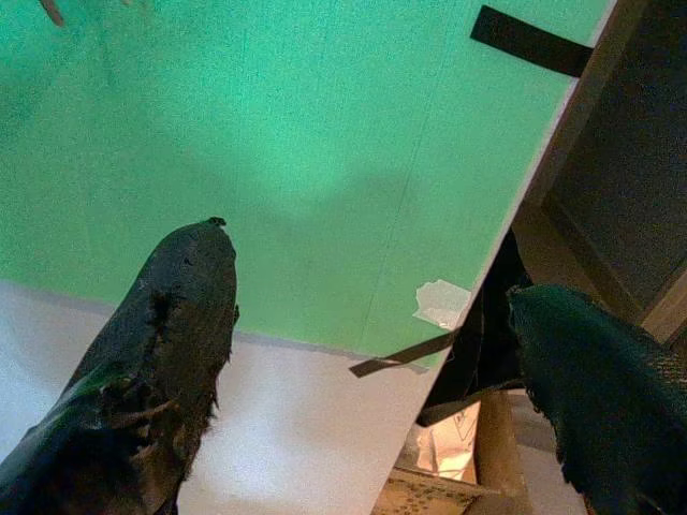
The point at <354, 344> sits 0.38 metres from the camera.
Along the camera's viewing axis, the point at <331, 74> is 0.26 metres out.
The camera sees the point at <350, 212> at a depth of 0.31 metres.
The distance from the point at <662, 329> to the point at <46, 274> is 1.46 metres.
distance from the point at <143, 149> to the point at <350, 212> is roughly 0.15 metres
